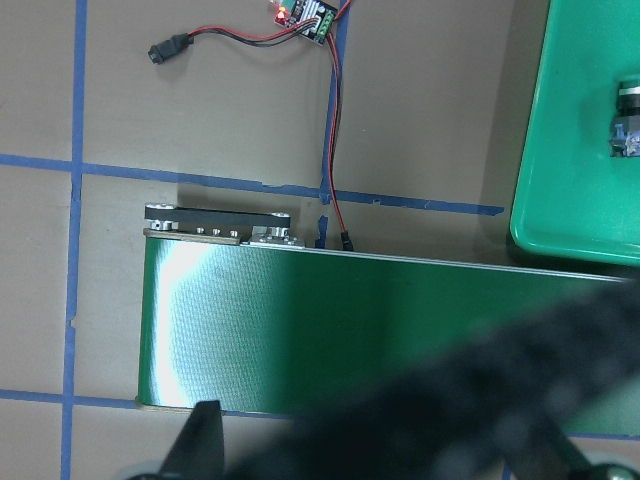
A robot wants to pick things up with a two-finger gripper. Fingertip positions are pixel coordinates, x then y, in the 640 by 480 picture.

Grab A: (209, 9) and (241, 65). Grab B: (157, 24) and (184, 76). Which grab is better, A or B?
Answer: B

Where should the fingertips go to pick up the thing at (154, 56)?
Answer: [[161, 32], [182, 67]]

